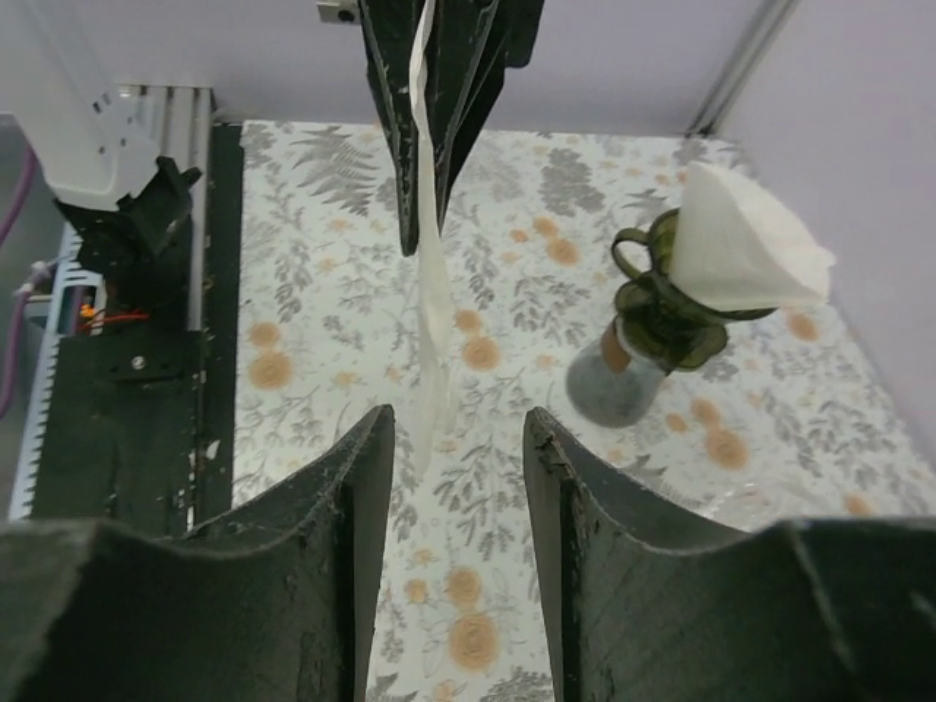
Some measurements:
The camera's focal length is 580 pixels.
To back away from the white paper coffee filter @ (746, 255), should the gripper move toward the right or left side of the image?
Left
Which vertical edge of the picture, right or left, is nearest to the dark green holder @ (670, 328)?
Right
